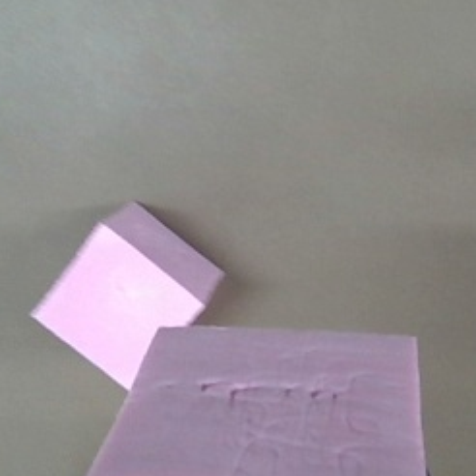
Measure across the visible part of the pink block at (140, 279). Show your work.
Actual size ≈ 7.6 cm
Opposite edges: (81, 353), (174, 237)
Size in the image = √((174 - 81)² + (353 - 237)²) = 149 px
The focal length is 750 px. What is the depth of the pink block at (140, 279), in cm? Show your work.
Depth = focal length × actual size / size in the image = 750 × 7.6 / 149 = 38.3 cm
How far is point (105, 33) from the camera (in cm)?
38.9
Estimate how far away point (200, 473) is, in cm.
11.9
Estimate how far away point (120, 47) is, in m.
0.390
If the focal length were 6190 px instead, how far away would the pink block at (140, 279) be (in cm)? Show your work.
Depth = focal length × actual size / size in the image = 6190 × 7.6 / 149 = 315.7 cm
